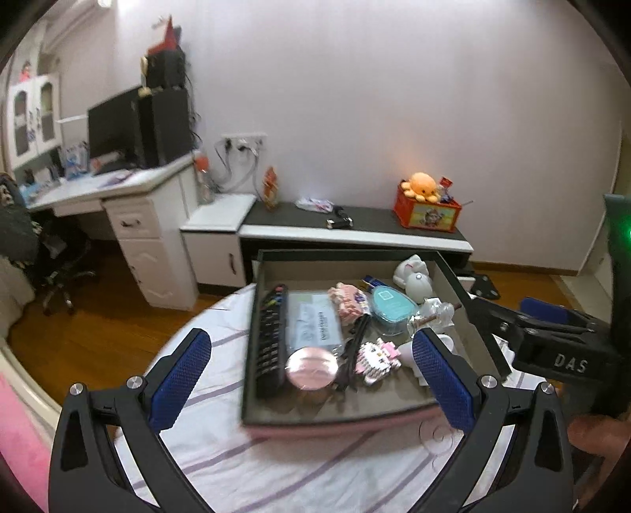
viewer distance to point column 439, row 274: 344 millimeters.
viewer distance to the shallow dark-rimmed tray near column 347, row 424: 162 millimeters.
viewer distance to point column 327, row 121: 1083 millimeters.
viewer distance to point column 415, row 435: 184 millimeters.
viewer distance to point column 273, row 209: 1253 millimeters.
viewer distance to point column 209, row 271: 1193 millimeters.
